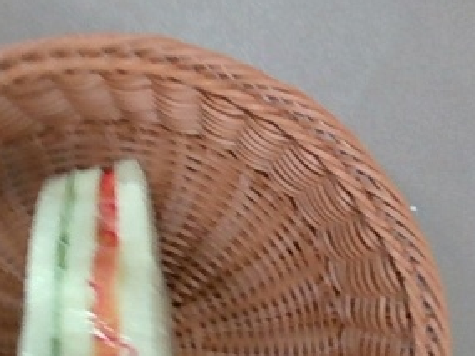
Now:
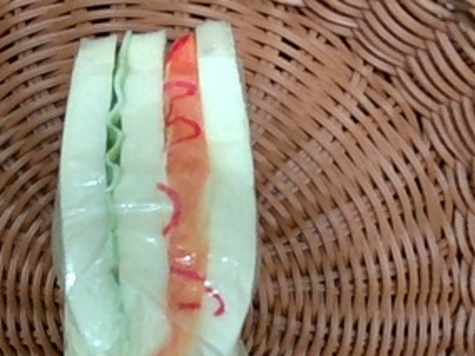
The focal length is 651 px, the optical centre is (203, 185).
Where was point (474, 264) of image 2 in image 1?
[345, 297]
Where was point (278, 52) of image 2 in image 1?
[185, 167]
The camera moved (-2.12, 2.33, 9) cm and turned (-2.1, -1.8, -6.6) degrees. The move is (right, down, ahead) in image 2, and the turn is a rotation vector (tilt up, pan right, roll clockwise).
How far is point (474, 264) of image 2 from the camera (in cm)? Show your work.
Same point in image 1: (345, 297)
Lens distortion: small
Corrected for the turn = (345, 297) rotated by (2.1, 1.8, 6.6) degrees = (353, 290)
Parallax in x = 353 - 474 = -121 px
Pixels from centre = 353 - 203 = 150 px
Depth = (focal length * move right - pixels from centre * move ahead) / parallax = (651 * (-2.12) - 150 * 9) / (-121) = (-1380.12 - 1350) / (-121) = -2730.12 / (-121) = 22.6 cm
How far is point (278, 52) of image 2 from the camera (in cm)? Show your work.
Same point in image 1: (185, 167)
Lens distortion: small
Corrected for the turn = (185, 167) rotated by (2.1, 1.8, 6.6) degrees = (209, 142)
Parallax in y = 142 - 52 = 90 px
Pixels from centre = 142 - 185 = -43 px
Depth = (focal length * move down - pixels from centre * move ahead) / parallax = (651 * 2.33 - (-43) * 9) / 90 = (1516.83 - (-387)) / 90 = 1903.83 / 90 = 21.2 cm
